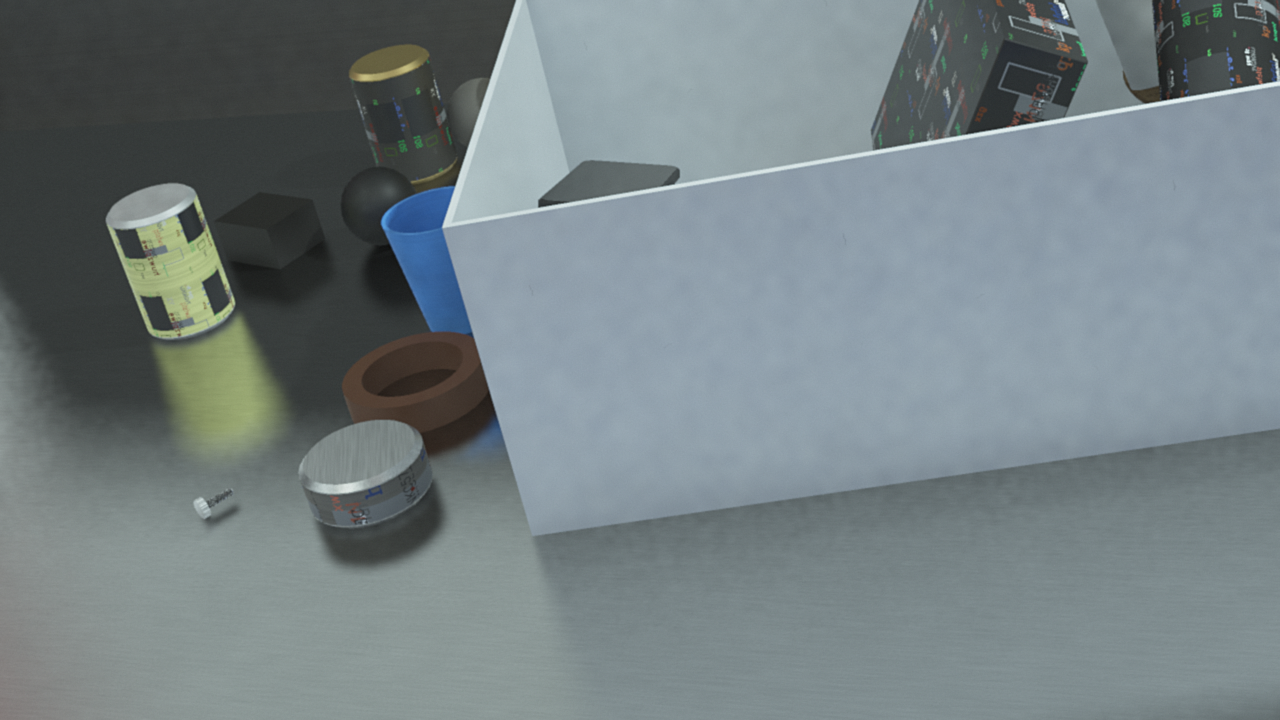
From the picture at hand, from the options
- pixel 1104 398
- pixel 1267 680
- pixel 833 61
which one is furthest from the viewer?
pixel 833 61

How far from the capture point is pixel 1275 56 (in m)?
1.146

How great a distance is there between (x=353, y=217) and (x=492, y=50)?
521 millimetres

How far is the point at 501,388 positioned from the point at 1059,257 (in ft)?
1.107

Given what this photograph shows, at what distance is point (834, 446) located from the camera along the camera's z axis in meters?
1.166

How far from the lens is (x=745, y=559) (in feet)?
3.748

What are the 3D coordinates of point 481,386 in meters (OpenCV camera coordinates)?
(-0.114, 0.019, 1.376)

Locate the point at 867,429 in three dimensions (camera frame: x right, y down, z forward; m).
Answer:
(0.137, 0.042, 1.158)

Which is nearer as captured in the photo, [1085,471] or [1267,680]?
[1267,680]

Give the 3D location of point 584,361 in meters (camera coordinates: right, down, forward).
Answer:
(-0.033, 0.001, 1.146)

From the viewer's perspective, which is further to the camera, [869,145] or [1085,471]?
[869,145]

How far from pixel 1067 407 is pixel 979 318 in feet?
0.269

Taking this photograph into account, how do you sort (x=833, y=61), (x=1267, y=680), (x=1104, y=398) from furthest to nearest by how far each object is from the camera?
(x=833, y=61)
(x=1104, y=398)
(x=1267, y=680)

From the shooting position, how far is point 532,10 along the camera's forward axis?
4.765ft

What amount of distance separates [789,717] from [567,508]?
244mm

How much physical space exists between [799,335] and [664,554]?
15.8 centimetres

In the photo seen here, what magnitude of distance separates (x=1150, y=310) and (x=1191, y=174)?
8.7 cm

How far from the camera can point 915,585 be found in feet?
3.564

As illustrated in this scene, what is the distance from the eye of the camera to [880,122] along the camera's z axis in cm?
139.5

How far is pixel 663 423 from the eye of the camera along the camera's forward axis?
1.164m

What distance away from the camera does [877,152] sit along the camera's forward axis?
1.069 m

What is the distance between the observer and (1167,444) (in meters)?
1.152

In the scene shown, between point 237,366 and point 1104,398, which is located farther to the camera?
point 237,366
